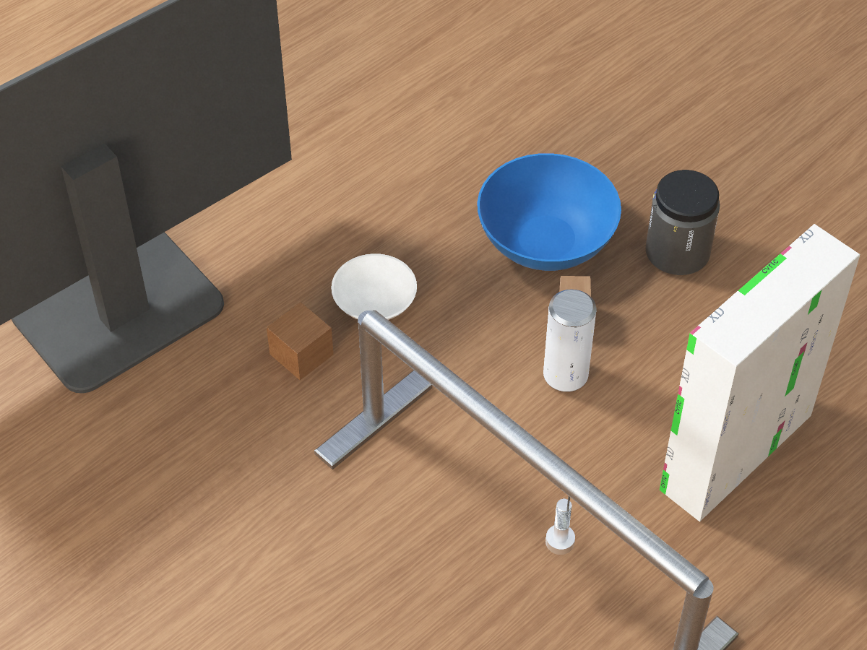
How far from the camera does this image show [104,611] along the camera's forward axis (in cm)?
185.3

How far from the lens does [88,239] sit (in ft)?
6.339

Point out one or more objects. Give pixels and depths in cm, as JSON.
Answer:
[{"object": "cube", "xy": [300, 341], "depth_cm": 200.5}, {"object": "monitor", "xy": [131, 178], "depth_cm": 195.4}]

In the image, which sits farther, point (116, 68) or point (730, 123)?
point (730, 123)

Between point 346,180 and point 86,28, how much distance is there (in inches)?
18.36

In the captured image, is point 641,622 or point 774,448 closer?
point 641,622

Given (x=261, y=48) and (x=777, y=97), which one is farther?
(x=777, y=97)

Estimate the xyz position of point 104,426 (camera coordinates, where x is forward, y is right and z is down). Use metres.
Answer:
(1.998, -0.380, 0.117)

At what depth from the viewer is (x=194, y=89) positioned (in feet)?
6.325

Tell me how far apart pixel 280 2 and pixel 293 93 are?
18.1 centimetres

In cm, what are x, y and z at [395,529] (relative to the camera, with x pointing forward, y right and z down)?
(191.4, -4.2, 22.7)

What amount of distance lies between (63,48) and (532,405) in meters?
0.862

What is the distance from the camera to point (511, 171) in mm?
2171

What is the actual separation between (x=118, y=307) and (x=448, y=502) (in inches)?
18.11

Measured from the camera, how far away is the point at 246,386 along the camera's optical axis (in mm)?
2032

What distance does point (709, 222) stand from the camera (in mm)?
2061

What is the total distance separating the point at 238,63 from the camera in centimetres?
194.7

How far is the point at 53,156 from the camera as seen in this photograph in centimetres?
185.0
